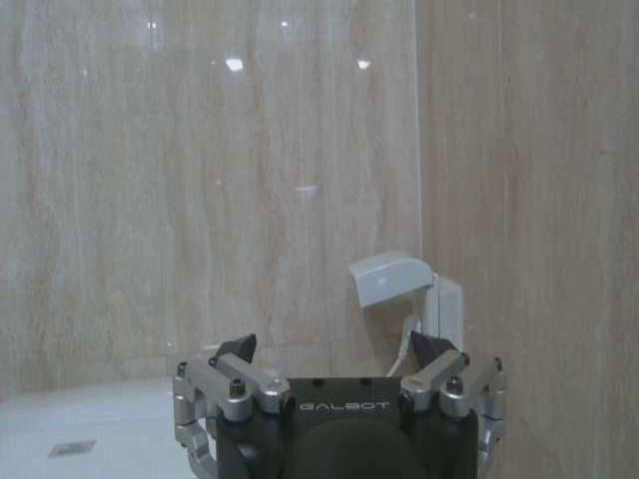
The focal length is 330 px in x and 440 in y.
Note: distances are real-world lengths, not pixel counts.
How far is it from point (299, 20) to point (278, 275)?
343 mm

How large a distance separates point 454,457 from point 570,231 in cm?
25.5

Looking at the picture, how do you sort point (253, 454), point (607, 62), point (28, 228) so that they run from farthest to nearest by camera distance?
point (28, 228), point (607, 62), point (253, 454)

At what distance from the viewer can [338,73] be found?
575mm

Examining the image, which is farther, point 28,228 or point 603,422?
point 28,228

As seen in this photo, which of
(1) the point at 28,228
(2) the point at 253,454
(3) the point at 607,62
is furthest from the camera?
(1) the point at 28,228

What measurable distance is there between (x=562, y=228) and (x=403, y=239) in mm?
283

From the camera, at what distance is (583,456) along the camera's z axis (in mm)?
272

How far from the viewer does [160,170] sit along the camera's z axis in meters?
0.563

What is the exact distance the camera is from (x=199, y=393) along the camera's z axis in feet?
0.453

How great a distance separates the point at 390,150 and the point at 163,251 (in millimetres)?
418

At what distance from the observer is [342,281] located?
0.558m

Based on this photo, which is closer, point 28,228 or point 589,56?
point 589,56

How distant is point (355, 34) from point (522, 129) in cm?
34.2

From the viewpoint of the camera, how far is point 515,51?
1.149ft

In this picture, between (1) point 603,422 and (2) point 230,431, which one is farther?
(1) point 603,422

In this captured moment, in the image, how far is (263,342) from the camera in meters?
0.552

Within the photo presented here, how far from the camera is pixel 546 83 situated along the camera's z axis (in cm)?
30.6

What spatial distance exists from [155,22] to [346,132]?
368 mm

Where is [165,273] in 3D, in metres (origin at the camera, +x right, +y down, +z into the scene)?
(-0.273, 0.036, 0.557)

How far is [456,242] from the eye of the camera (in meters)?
0.483

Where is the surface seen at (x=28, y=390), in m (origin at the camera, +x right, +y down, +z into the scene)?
(-0.483, 0.178, 0.526)

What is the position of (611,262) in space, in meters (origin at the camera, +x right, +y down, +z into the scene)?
(0.216, 0.010, 0.243)
